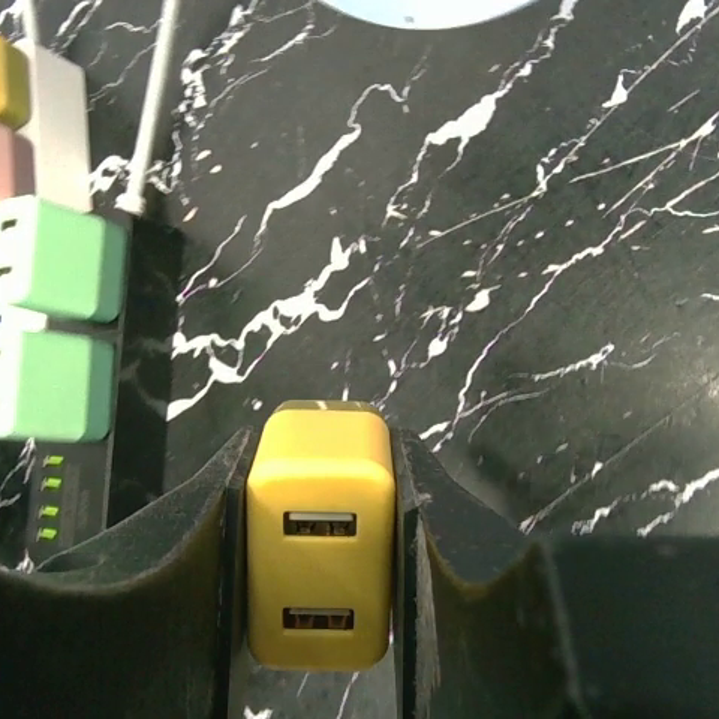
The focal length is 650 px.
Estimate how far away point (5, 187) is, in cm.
29.2
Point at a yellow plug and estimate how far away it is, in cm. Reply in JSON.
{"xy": [319, 483], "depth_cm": 10.8}
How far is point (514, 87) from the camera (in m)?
0.236
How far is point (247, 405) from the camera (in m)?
0.274
